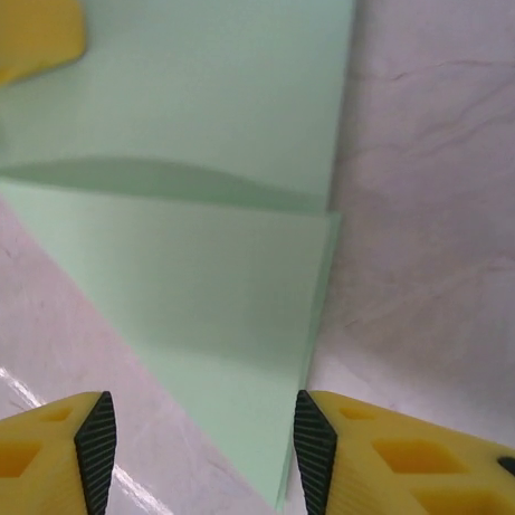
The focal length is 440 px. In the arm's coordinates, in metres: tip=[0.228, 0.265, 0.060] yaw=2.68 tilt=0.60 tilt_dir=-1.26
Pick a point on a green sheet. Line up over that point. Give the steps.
Green sheet: at (165, 162)
Going straight down, the gripper lands at: (270, 355)
Gap right in the image ≈ -0.030 m
Gap up in the image ≈ 0.060 m
Image right, in the arm's axes = (cos(yaw), sin(yaw)) = (cos(2.68), sin(2.68)) = (-0.895, 0.445)
Image up, in the arm's axes = (-sin(yaw), cos(yaw)) = (-0.445, -0.895)
Move = gap right · image right + gap up · image up = -0.030 · (-0.895, 0.445) + 0.060 · (-0.445, -0.895) = (0.000, -0.067) m
Goal = tip + move = (0.228, 0.265) + (0.000, -0.067) = (0.228, 0.198) m
Length of the move = √(0.000² + (-0.067)²) = 0.067 m
Lined up already (within 0.02 m)? 0.067 ≥ 0.02, so no
